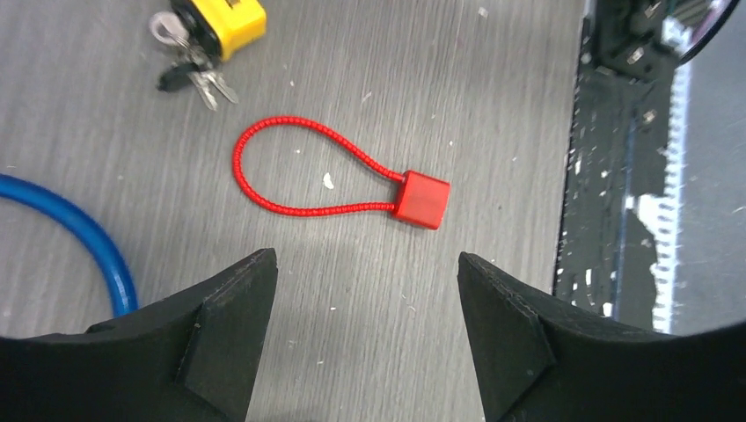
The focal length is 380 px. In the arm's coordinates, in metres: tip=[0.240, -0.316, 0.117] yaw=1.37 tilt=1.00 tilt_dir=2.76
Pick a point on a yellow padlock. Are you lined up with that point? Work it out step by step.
Yellow padlock: at (223, 22)
Where the gripper would land if lowered vertically: (325, 255)
Error right in the image ≈ -0.064 m
Error up in the image ≈ 0.130 m
Image right, in the arm's axes = (cos(yaw), sin(yaw)) = (cos(1.37), sin(1.37)) = (0.199, 0.980)
Image up, in the arm's axes = (-sin(yaw), cos(yaw)) = (-0.980, 0.199)
Move = error right · image right + error up · image up = -0.064 · (0.199, 0.980) + 0.130 · (-0.980, 0.199) = (-0.140, -0.037) m
Goal = tip + move = (0.240, -0.316) + (-0.140, -0.037) = (0.100, -0.353) m
Distance to move = √((-0.140)² + (-0.037)²) = 0.145 m
Lined up (within 0.02 m)? 0.145 ≥ 0.02, so no
